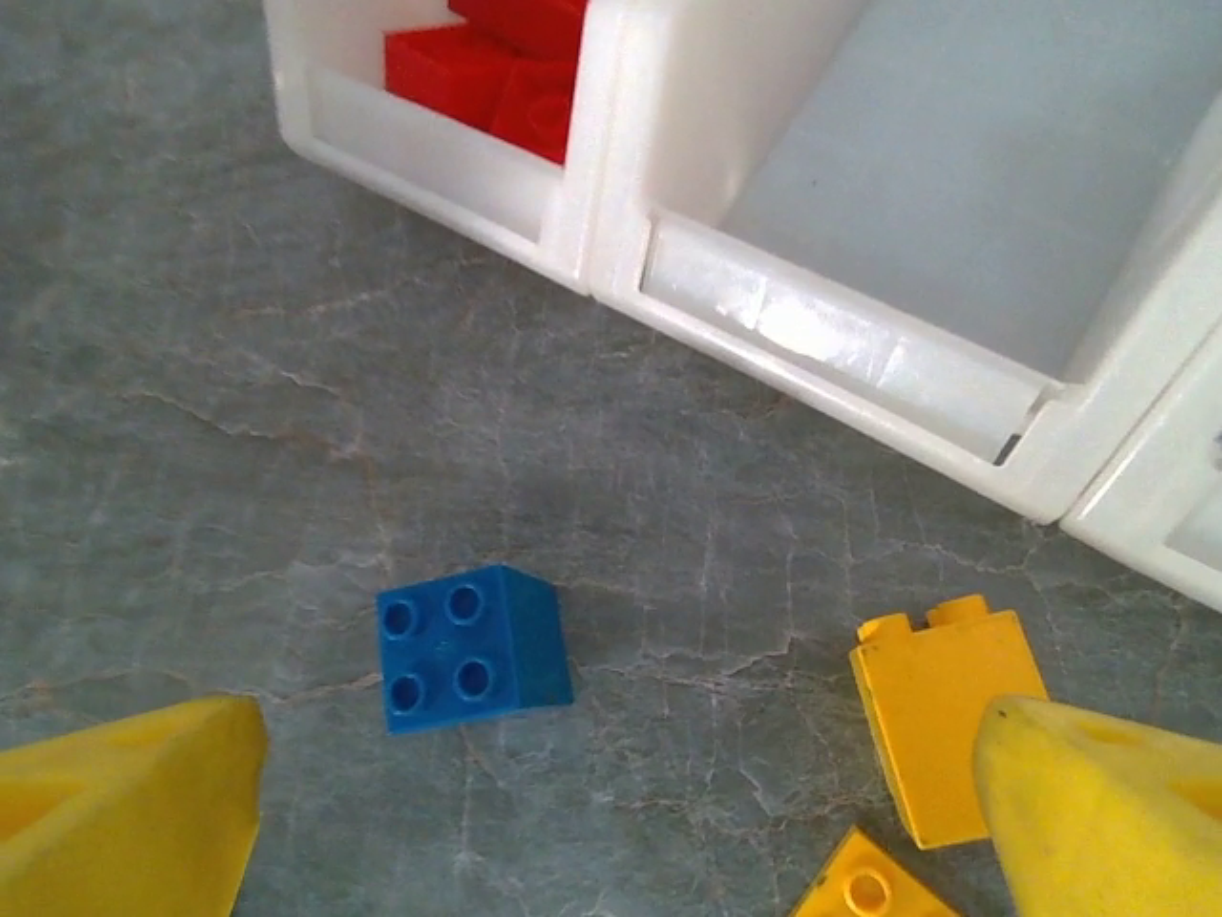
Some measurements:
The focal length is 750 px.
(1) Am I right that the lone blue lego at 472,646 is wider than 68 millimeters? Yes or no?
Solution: no
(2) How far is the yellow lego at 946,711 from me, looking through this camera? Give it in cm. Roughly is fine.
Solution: It's roughly 14 centimeters from the lens.
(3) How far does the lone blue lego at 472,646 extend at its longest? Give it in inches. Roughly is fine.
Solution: It measures roughly 2 inches.
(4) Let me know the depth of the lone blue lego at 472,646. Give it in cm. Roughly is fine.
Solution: Somewhere near 16 centimeters.
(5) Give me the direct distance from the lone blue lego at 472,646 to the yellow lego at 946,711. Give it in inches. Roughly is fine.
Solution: Just about 4 inches.
